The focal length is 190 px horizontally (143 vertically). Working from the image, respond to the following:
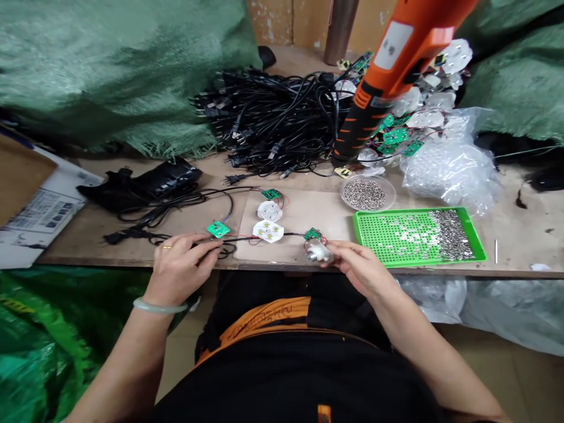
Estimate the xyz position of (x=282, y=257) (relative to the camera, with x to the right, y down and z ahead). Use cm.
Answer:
(0.3, 12.2, 37.4)

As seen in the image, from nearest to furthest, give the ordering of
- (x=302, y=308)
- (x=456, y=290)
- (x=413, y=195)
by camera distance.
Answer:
(x=302, y=308)
(x=413, y=195)
(x=456, y=290)

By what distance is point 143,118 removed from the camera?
0.362 m

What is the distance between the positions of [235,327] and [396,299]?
0.297 meters

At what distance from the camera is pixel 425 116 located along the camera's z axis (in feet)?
1.005

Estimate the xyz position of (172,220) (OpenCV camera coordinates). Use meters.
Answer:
(-0.226, 0.026, 0.427)

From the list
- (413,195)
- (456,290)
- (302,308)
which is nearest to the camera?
(302,308)

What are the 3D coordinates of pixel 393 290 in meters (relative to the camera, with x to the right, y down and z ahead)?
(0.159, 0.149, 0.245)

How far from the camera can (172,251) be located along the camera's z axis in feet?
1.099

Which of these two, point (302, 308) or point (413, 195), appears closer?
point (302, 308)

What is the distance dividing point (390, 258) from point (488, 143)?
0.416m

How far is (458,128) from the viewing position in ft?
1.064

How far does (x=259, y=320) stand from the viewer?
1.143 feet

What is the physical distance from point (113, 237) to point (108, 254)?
0.046 meters

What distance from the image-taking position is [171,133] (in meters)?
0.400

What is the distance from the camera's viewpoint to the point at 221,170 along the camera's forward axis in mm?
455

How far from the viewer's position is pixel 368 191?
1.273 ft

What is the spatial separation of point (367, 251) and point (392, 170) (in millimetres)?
301

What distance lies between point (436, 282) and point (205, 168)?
36.12 inches

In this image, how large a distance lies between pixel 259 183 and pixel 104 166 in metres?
0.337

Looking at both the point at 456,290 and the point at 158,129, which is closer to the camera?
the point at 158,129

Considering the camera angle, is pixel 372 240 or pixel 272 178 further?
pixel 272 178

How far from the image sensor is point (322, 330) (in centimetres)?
27.7
